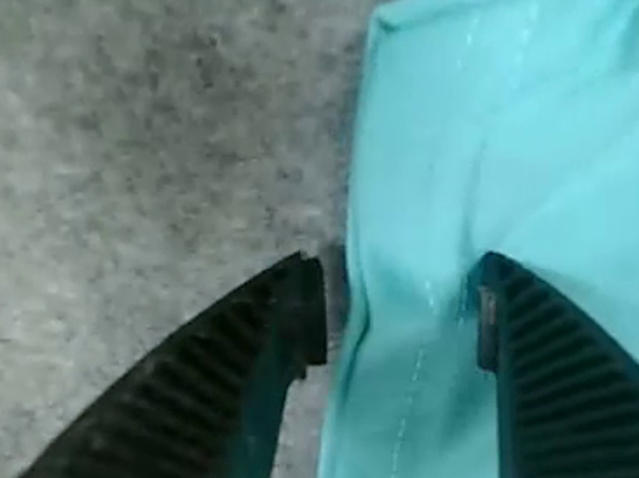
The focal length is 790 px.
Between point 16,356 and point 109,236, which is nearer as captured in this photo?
point 109,236

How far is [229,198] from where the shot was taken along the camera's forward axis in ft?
0.397

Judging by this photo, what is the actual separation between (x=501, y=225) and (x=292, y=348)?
0.036m

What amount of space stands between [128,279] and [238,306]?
0.030 metres

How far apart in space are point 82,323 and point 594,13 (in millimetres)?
101

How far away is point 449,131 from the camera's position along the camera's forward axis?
0.337ft

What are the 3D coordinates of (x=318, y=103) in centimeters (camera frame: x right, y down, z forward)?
(0.0, -1.8, 10.8)

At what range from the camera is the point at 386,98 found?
101 mm

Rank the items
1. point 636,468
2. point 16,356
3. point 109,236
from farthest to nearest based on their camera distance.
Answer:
point 16,356, point 109,236, point 636,468

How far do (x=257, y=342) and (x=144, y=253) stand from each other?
0.106 ft

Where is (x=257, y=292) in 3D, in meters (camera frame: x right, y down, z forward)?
(-0.009, 0.008, 0.117)

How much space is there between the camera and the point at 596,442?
0.288 feet

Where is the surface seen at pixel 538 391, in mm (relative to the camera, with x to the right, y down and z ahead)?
(26, 18, 95)

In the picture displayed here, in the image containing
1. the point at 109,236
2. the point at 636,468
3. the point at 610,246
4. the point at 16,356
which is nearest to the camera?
the point at 636,468

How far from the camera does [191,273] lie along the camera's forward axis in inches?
5.20

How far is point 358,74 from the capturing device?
104 millimetres

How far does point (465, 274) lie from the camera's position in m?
0.117

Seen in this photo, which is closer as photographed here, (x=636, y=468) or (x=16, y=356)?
(x=636, y=468)

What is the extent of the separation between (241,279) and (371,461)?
0.144 ft

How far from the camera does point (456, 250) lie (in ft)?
0.375

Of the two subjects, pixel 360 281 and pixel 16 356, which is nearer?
pixel 360 281

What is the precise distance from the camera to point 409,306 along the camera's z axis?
0.122 metres

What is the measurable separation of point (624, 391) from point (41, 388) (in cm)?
11.0
